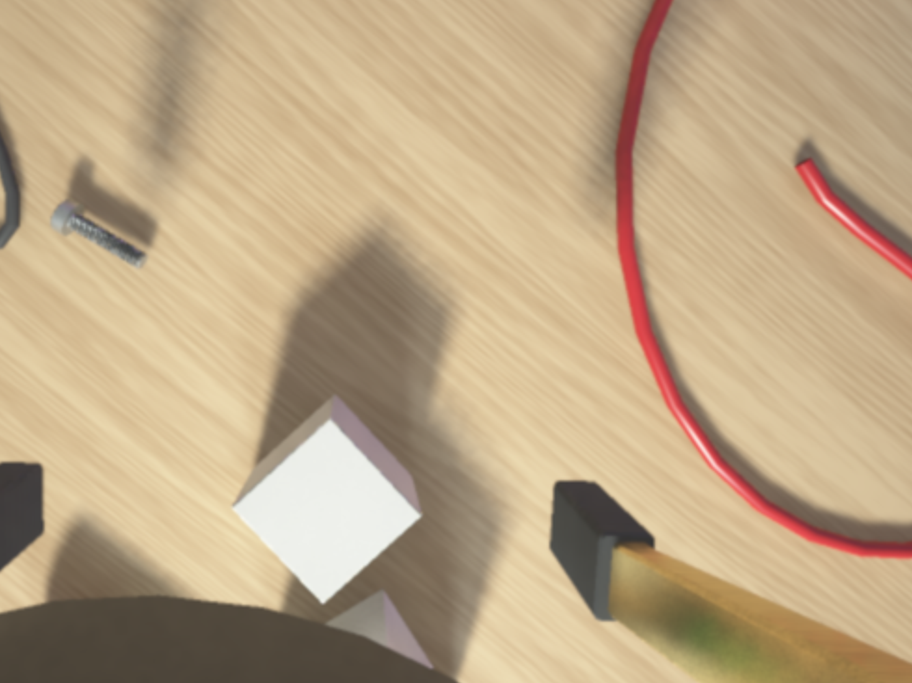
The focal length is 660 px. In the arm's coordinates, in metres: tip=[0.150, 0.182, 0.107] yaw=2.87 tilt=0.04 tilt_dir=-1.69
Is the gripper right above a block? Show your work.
Block: at (328, 499)
Where the gripper would land: (305, 481)
Gap right in the picture ≈ 0.005 m
Gap up in the picture ≈ -0.004 m
Picture right, in the arm's axes = (cos(yaw), sin(yaw)) = (cos(2.87), sin(2.87)) = (-0.963, 0.268)
Picture up, in the arm's axes = (-sin(yaw), cos(yaw)) = (-0.268, -0.963)
Move = gap right * picture right + gap up * picture up = 0.005 * (-0.963, 0.268) + (-0.004) * (-0.268, -0.963) = (-0.004, 0.005) m
Goal = tip + move = (0.150, 0.182) + (-0.004, 0.005) = (0.146, 0.187) m
Distance to move = sqrt((-0.004)^2 + 0.005^2) = 0.006 m
Lined up (within 0.02 m)? 0.006 < 0.02, so yes
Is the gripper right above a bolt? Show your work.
Bolt: at (93, 233)
Where the gripper would land: (305, 481)
Gap right in the picture ≈ -0.059 m
Gap up in the picture ≈ 0.056 m
Picture right, in the arm's axes = (cos(yaw), sin(yaw)) = (cos(2.87), sin(2.87)) = (-0.963, 0.268)
Picture up, in the arm's axes = (-sin(yaw), cos(yaw)) = (-0.268, -0.963)
Move = gap right * picture right + gap up * picture up = -0.059 * (-0.963, 0.268) + 0.056 * (-0.268, -0.963) = (0.042, -0.070) m
Goal = tip + move = (0.150, 0.182) + (0.042, -0.070) = (0.192, 0.112) m
Distance to move = sqrt(0.042^2 + (-0.070)^2) = 0.082 m
Lined up (within 0.02 m)? 0.082 >= 0.02, so no
